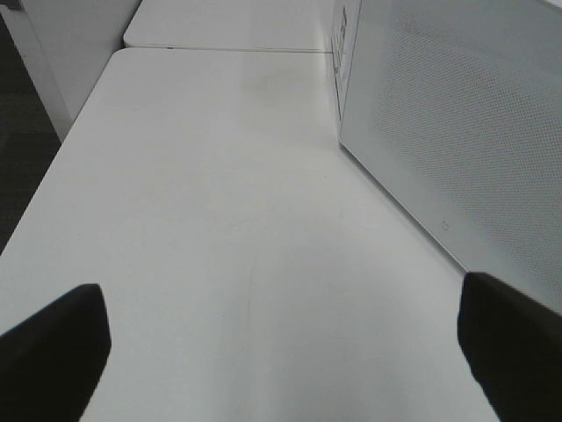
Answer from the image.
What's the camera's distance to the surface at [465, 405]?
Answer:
Roughly 34.2 cm.
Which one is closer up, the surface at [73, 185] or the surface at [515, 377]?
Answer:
The surface at [515, 377], I think.
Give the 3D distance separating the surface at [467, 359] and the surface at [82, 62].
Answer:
Best guess: 61.6 cm.
